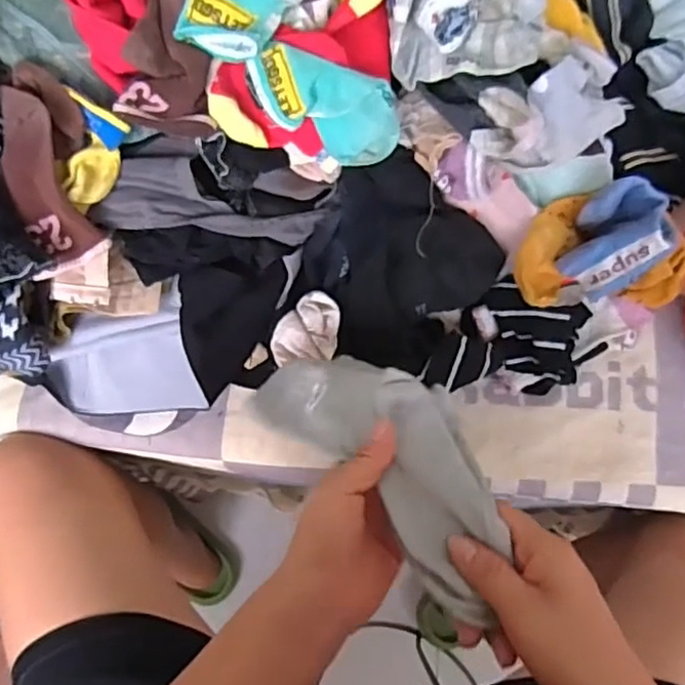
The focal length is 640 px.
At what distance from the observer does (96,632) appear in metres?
0.491

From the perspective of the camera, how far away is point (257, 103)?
1.539 ft

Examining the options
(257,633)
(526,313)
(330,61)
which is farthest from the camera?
(526,313)

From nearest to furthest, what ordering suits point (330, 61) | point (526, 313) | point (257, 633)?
1. point (257, 633)
2. point (330, 61)
3. point (526, 313)

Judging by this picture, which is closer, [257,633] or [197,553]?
[257,633]

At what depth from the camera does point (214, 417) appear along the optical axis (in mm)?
579

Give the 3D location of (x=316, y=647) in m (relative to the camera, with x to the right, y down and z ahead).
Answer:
(-0.015, 0.171, 0.359)

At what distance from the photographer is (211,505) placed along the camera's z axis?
38.89 inches

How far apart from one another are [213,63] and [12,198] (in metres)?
0.175

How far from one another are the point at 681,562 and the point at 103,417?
0.532 meters

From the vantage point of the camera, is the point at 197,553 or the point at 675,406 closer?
the point at 675,406

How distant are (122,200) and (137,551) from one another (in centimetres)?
28.8

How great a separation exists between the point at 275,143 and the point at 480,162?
0.520 ft

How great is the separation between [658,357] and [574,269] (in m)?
0.145

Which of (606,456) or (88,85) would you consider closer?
(88,85)

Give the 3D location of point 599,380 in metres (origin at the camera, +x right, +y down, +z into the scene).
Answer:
(0.234, 0.035, 0.584)

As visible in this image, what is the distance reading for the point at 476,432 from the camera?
57.6cm

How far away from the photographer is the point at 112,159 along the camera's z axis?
477mm

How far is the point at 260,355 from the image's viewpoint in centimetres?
55.0

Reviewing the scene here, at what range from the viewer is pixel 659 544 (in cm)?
60.4

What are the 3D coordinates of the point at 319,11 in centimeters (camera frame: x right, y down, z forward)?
(-1.7, -24.9, 48.3)

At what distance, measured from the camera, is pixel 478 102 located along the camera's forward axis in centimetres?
47.7

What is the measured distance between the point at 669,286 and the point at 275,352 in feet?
1.071
